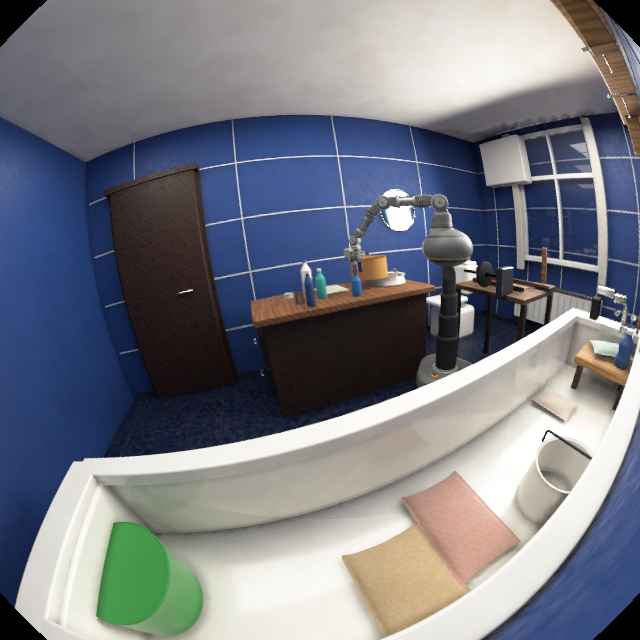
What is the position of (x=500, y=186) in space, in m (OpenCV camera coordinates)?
(2.325, -1.720, 2.360)

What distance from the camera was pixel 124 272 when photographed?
179.1 centimetres

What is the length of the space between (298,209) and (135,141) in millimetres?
1835

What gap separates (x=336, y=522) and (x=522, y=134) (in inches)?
157.66

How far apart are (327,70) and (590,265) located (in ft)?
9.947

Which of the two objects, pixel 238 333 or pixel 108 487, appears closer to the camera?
pixel 108 487

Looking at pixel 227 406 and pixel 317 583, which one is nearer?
pixel 317 583

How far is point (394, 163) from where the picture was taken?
7.692ft

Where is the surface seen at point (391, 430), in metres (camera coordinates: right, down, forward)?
(0.250, 0.387, 0.805)

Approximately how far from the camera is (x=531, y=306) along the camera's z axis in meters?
2.323

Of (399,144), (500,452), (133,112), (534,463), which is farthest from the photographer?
(399,144)

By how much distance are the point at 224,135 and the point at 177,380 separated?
240.8 cm

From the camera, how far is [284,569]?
1.872ft

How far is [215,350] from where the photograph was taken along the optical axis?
223.3cm

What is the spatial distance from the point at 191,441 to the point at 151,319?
1.156m

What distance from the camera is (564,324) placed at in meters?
1.113

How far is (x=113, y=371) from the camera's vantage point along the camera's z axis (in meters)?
1.876

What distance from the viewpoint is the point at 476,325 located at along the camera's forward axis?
9.725ft

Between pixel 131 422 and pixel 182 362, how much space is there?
0.810 metres

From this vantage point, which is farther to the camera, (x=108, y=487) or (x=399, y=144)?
(x=399, y=144)

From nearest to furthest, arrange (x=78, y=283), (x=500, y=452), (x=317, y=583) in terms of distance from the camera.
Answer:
1. (x=317, y=583)
2. (x=500, y=452)
3. (x=78, y=283)

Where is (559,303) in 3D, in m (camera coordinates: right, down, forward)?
(2.667, -0.184, 1.921)

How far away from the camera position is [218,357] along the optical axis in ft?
7.408
